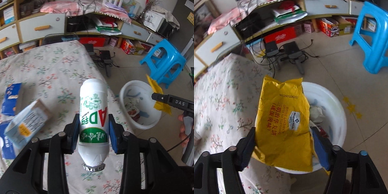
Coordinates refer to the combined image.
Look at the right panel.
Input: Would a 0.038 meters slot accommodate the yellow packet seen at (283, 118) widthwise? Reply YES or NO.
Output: NO.
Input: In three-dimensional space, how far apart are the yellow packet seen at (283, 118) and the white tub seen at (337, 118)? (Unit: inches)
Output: 5.1 inches.
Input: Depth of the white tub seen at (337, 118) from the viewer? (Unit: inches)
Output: 7.2 inches.
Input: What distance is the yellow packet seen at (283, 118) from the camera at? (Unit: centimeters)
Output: 11.5 centimeters.
